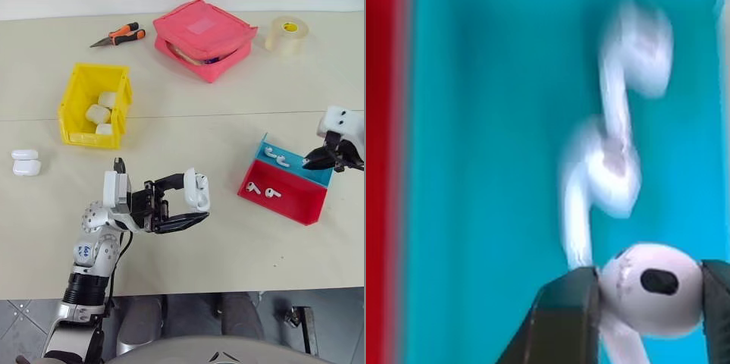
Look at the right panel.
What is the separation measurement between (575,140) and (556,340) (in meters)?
0.134

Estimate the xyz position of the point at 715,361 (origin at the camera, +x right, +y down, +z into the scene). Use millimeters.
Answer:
(25, 27, 85)

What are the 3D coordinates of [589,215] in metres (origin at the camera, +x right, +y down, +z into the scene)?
(0.014, 0.011, 0.194)

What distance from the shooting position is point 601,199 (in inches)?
7.56

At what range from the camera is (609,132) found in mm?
197

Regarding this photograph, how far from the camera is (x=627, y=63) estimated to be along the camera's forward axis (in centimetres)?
20.0

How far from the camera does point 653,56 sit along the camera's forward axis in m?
0.198

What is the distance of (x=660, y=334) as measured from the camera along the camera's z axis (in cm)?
9.6

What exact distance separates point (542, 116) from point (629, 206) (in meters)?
0.043

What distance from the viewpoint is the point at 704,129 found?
7.84 inches

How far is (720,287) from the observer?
83 millimetres

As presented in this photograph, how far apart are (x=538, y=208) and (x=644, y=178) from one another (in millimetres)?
36

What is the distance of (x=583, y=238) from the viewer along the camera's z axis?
0.187m

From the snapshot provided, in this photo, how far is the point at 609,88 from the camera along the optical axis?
0.646ft

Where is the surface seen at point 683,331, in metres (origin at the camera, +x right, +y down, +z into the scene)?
(0.022, 0.024, 0.095)
